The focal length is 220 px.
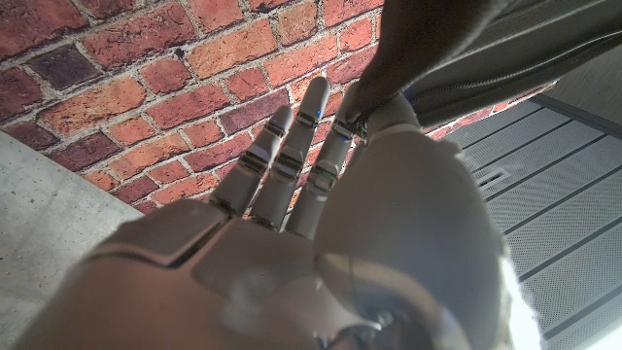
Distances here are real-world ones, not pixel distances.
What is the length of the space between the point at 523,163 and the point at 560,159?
20.0 centimetres

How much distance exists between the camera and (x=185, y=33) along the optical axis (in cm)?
41.9

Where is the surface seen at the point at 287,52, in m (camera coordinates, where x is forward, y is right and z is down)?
(0.491, -0.063, -0.273)

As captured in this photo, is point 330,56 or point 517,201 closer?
point 330,56

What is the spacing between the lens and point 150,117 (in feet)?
1.633

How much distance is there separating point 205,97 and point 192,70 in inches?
2.25

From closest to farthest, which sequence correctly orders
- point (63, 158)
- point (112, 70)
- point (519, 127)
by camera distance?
1. point (112, 70)
2. point (63, 158)
3. point (519, 127)

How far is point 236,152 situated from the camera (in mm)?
624

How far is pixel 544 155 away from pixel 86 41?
2.122 metres

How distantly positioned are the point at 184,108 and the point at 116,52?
0.453 feet

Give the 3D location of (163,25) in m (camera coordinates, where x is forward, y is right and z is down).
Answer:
(0.404, -0.283, -0.272)

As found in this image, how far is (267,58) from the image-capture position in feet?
1.601

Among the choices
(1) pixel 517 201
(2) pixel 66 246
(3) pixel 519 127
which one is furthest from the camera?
(3) pixel 519 127

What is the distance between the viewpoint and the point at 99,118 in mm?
468

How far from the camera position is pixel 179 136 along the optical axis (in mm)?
547

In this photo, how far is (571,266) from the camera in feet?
3.422

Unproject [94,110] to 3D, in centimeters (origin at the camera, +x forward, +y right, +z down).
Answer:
(45.6, -46.6, -14.2)

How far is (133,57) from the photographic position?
1.383 feet

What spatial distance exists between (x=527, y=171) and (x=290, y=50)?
163.4cm

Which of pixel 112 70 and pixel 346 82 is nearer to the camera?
pixel 112 70

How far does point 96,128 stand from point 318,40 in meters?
0.528

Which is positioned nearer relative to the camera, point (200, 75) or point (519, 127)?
point (200, 75)

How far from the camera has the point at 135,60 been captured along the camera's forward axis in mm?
425
